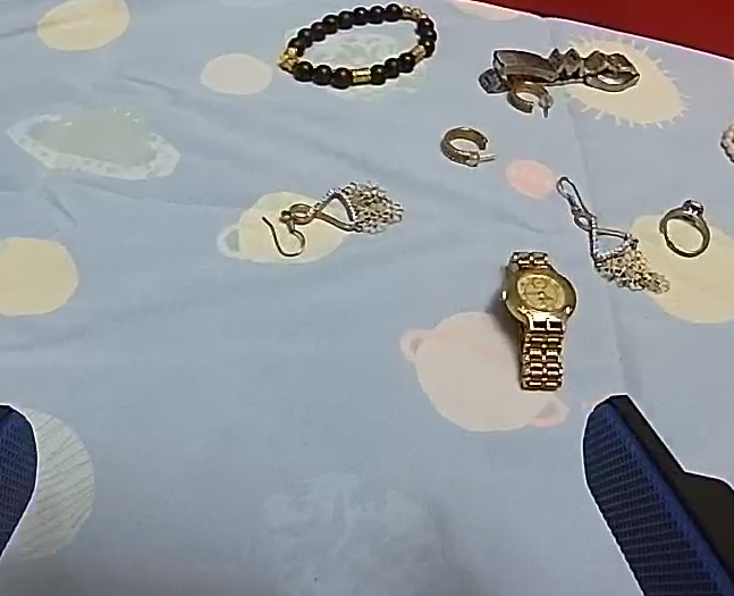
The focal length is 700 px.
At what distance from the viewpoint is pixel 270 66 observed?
28.1 cm

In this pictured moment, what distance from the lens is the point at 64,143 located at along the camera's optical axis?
0.245m

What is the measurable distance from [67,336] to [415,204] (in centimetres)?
12.4

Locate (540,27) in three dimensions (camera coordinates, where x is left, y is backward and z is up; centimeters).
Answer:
(-8.6, -31.6, 12.9)

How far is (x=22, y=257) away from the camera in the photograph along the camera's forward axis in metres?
0.212

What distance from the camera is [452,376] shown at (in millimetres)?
205

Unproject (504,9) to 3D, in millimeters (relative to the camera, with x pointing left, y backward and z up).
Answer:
(-70, -322, 140)

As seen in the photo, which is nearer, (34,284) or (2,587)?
(2,587)

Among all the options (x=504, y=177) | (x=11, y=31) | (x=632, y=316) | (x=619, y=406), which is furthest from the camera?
(x=11, y=31)

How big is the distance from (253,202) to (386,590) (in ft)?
0.441

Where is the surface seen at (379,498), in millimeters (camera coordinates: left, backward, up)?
(-4, -181, -53)

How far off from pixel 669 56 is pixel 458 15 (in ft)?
0.364

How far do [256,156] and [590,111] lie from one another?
0.469 ft

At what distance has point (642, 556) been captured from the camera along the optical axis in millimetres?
97

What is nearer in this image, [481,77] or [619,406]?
[619,406]

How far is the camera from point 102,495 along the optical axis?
0.172 m

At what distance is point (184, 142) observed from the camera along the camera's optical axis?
0.250 metres

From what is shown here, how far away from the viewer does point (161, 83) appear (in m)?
0.270

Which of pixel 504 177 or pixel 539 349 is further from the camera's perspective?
pixel 504 177

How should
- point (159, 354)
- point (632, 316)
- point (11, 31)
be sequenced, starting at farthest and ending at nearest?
1. point (11, 31)
2. point (632, 316)
3. point (159, 354)

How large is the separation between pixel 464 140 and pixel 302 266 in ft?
0.289

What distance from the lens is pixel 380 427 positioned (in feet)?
0.635

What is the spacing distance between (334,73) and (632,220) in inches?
5.22
